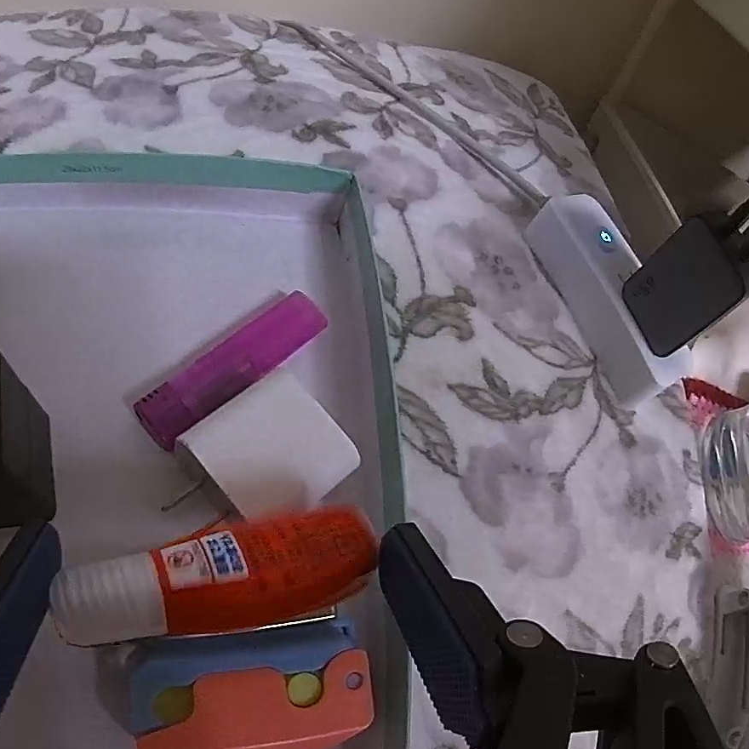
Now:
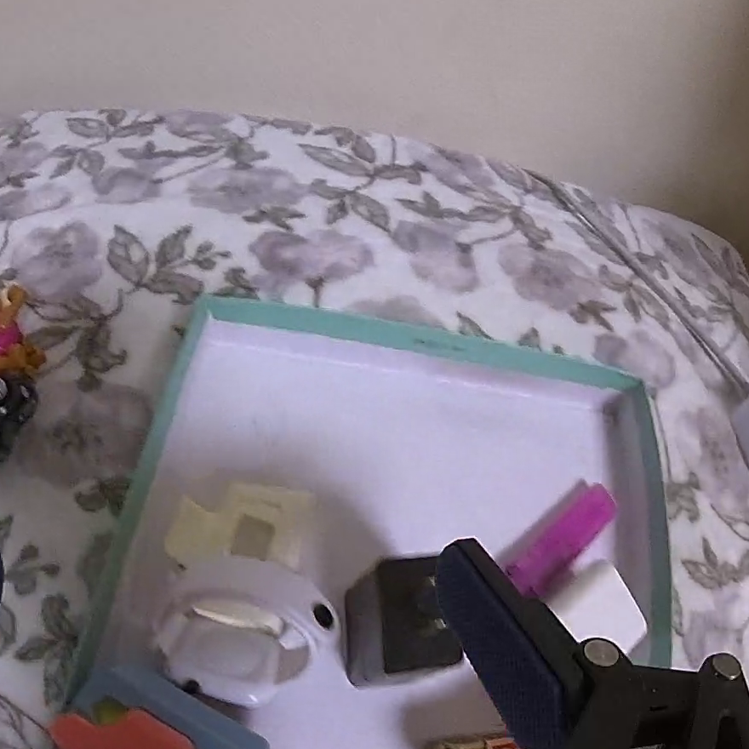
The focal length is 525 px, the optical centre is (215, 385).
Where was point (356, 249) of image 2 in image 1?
[49, 108]
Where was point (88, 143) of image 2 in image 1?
out of view
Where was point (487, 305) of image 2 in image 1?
[184, 136]
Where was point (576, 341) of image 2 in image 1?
[294, 159]
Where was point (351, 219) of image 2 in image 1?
[56, 84]
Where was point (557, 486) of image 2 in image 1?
[245, 299]
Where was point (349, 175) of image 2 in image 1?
[68, 48]
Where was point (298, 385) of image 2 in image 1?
out of view
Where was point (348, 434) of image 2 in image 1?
out of view
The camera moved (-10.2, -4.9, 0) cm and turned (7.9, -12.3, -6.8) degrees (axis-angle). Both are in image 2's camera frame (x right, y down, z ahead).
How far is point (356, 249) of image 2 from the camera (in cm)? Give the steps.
In image 1: (49, 108)
Lens distortion: too large to triangulate
Estimated depth ≈ 29.8 cm
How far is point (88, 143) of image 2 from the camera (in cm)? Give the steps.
In image 1: out of view, so can't triangulate
Estimated depth ≈ 39.7 cm
